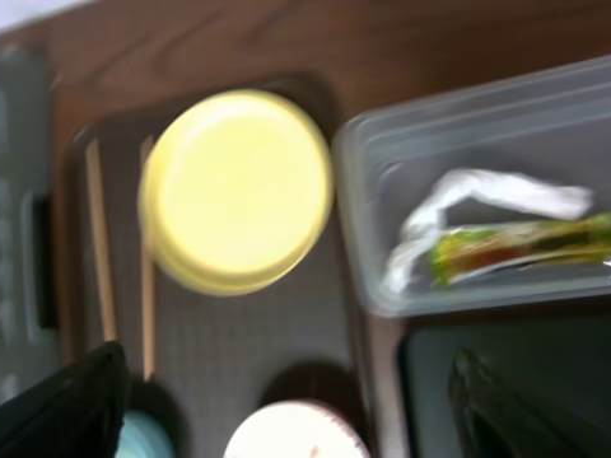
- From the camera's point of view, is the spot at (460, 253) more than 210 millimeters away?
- yes
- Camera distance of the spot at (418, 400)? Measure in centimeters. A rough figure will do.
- 35 centimeters
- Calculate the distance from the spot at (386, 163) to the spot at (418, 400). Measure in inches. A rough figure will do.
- 8 inches
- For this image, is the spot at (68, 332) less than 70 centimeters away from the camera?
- yes
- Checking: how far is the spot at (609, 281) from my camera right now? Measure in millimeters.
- 321 millimeters
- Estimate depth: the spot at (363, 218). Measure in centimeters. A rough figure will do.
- 36 centimeters
